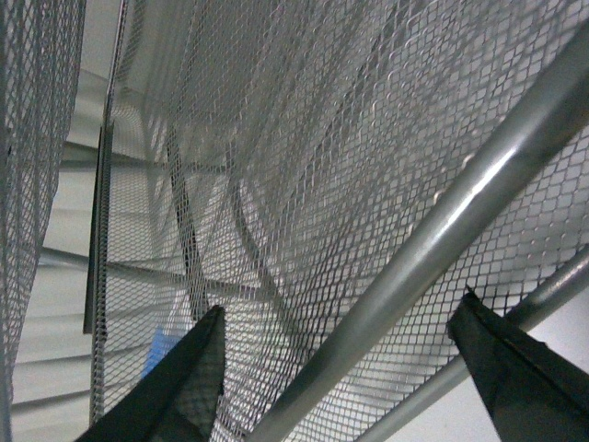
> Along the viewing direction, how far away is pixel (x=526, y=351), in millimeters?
75 millimeters
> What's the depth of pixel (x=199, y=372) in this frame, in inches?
3.3 inches
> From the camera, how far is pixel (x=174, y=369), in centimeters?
7.3 centimeters
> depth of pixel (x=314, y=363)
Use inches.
3.8 inches
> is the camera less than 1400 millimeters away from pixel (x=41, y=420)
yes
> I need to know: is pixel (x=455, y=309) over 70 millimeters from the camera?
yes
